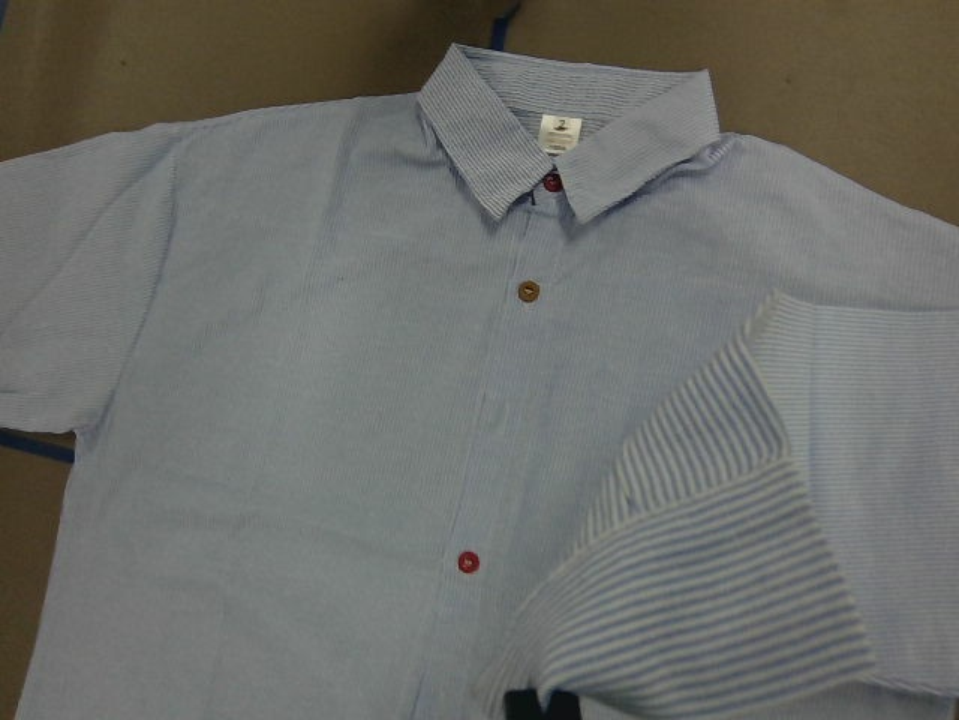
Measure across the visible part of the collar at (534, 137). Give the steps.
Physical size ≈ 16.4 cm
Edges: (431, 126), (691, 154)
Size in pixels = √((691 - 431)² + (154 - 126)²) = 262 px
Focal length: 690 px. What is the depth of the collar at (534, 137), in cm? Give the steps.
Depth = focal length · physical size / size in pixels = 690 · 16.4 / 262 = 43.2 cm
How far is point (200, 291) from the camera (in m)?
0.473
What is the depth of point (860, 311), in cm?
39.7
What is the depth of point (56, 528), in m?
0.473
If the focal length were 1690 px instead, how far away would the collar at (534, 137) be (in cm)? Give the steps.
Depth = focal length · physical size / size in pixels = 1690 · 16.4 / 262 = 105.8 cm
